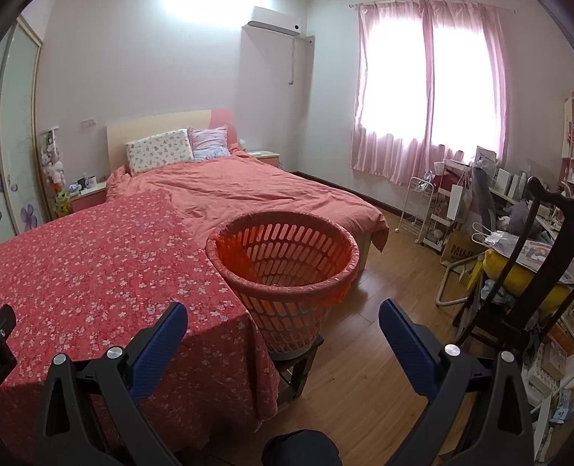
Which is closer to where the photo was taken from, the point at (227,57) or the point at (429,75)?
The point at (429,75).
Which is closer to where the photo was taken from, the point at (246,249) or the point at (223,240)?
The point at (223,240).
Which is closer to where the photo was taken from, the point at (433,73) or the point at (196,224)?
The point at (196,224).
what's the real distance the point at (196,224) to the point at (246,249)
20.4 inches.
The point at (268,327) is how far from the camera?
14.3 inches.
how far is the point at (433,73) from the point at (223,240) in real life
95.5 inches.
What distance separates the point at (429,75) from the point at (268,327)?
98.4 inches.
